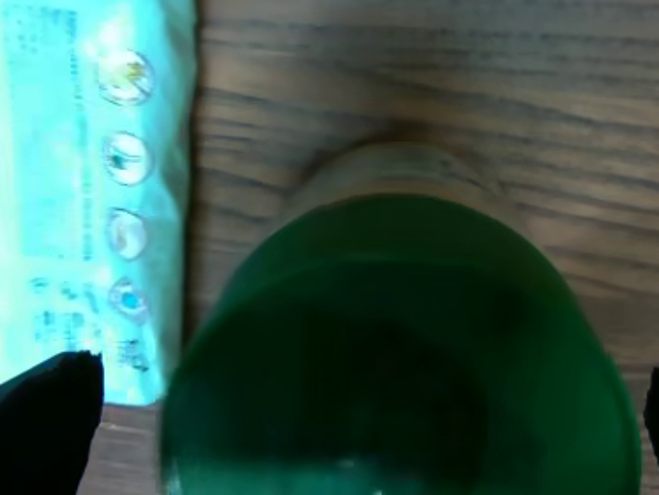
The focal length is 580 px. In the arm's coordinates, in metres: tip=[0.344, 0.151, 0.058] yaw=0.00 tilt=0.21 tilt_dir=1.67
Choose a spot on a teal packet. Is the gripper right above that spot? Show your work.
Teal packet: pixel (25, 34)
Where the gripper would land: (382, 251)
Offset right in the picture ≈ -0.078 m
Offset up in the picture ≈ 0.057 m
Picture right, in the arm's axes = (cos(yaw), sin(yaw)) = (cos(0.00), sin(0.00)) = (1.000, 0.000)
Picture up, in the arm's axes = (-sin(yaw), cos(yaw)) = (0.000, 1.000)
Move = offset right × picture right + offset up × picture up = -0.078 × (1.000, 0.000) + 0.057 × (0.000, 1.000) = (-0.078, 0.057) m
Target = tip + move = (0.344, 0.151) + (-0.078, 0.057) = (0.266, 0.208) m
Length of the move = √((-0.078)² + 0.057²) = 0.097 m
Lined up (within 0.02 m)? 0.097 ≥ 0.02, so no
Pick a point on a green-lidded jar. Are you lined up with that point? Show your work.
Green-lidded jar: pixel (394, 372)
Where the gripper would land: (382, 251)
Offset right in the picture ≈ 0.003 m
Offset up in the picture ≈ 0.019 m (as if seen from straight overhead; perspective puts the point's pixel below the landing spot)
Picture right, in the arm's axes = (cos(yaw), sin(yaw)) = (cos(0.00), sin(0.00)) = (1.000, 0.000)
Picture up, in the arm's axes = (-sin(yaw), cos(yaw)) = (0.000, 1.000)
Move = offset right × picture right + offset up × picture up = 0.003 × (1.000, 0.000) + 0.019 × (0.000, 1.000) = (0.003, 0.019) m
Target = tip + move = (0.344, 0.151) + (0.003, 0.019) = (0.347, 0.170) m
Length of the move = √(0.003² + 0.019²) = 0.019 m
Lined up (within 0.02 m)? 0.019 < 0.02, so yes
